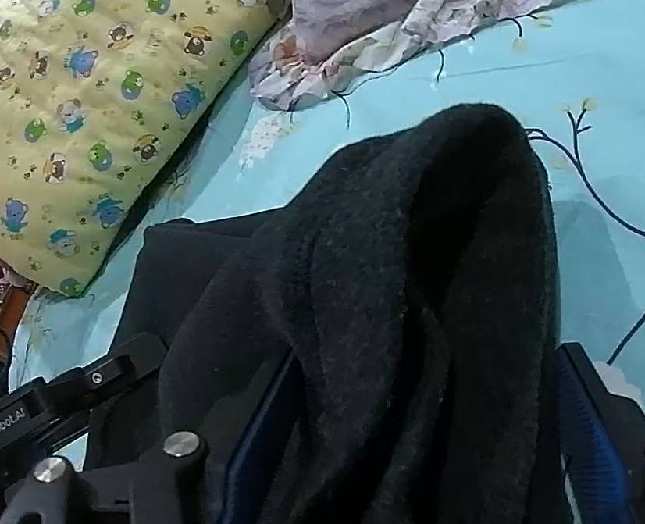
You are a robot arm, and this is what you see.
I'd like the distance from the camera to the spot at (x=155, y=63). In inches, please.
16.6 in
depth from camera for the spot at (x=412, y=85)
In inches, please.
10.4 in
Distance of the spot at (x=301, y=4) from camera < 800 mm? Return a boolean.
true
